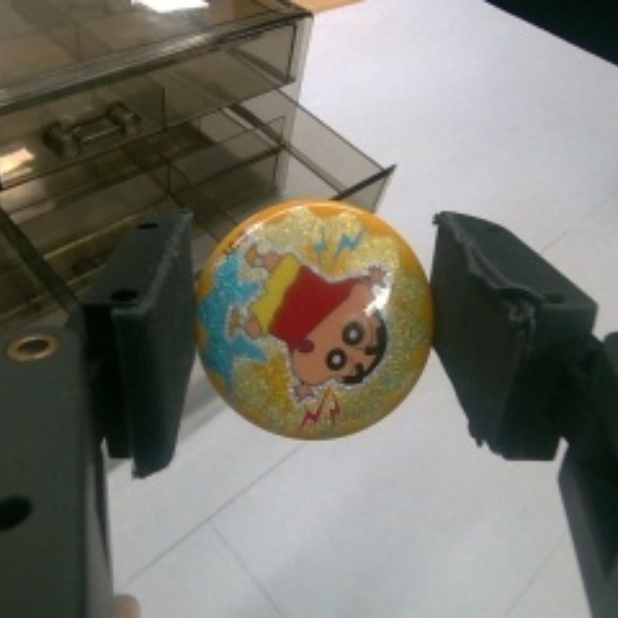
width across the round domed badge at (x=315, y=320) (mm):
41
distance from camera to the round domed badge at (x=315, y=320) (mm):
94
